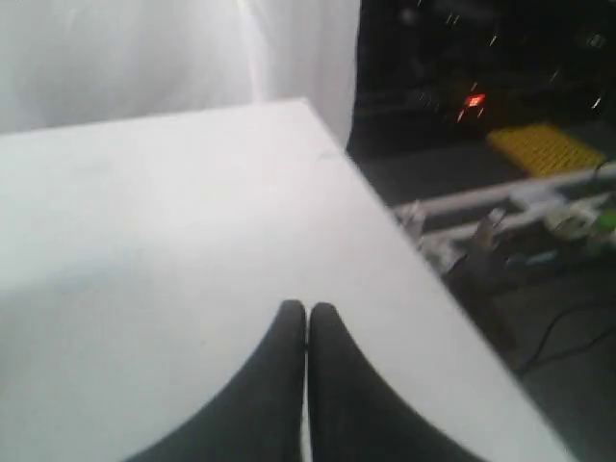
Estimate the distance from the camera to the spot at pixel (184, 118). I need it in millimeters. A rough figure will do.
699

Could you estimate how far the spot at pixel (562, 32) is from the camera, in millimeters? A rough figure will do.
2680

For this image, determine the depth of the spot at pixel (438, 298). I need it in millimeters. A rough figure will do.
453

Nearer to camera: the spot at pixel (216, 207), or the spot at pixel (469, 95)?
spot at pixel (216, 207)

